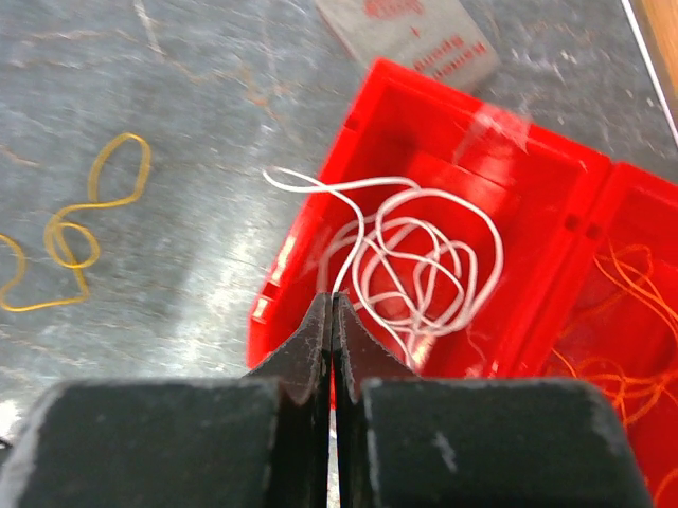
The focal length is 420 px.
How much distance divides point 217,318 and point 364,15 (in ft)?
0.701

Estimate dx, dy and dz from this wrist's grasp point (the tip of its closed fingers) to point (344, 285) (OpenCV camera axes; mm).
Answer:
(7, 2, 119)

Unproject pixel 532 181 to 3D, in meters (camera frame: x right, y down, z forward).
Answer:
(0.105, -0.039, 0.222)

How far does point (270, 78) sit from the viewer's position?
280 mm

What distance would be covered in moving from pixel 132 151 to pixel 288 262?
167 millimetres

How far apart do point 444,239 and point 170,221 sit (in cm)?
18.4

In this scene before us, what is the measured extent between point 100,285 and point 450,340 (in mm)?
240

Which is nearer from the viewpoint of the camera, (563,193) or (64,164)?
(563,193)

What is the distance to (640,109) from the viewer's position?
25.9 cm

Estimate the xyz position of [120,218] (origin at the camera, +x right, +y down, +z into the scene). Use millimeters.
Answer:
(-151, -25, 287)

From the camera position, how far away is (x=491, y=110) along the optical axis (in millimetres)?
190

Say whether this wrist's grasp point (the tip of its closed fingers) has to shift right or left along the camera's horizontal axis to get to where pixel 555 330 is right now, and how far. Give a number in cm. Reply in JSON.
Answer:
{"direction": "right", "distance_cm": 10.1}

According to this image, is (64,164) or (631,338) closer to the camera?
(631,338)

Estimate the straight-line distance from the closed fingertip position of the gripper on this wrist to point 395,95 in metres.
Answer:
0.112

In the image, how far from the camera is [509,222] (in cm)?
25.9

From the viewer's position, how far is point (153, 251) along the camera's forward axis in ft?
0.932

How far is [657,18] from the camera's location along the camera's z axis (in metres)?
0.251

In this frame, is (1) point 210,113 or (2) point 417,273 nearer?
(2) point 417,273

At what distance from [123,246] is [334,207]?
16.5cm

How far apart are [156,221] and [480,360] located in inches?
8.85

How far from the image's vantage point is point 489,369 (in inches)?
7.81

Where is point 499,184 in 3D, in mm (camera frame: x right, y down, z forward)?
(100, -43, 253)

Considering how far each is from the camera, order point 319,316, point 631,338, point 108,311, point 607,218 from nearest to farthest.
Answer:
1. point 319,316
2. point 607,218
3. point 631,338
4. point 108,311

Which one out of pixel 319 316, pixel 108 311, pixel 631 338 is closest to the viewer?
pixel 319 316

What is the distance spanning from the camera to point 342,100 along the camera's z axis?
275 mm

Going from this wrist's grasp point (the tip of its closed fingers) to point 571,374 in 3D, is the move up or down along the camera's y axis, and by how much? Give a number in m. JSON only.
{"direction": "down", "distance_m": 0.055}

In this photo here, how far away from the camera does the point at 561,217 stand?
0.193 metres
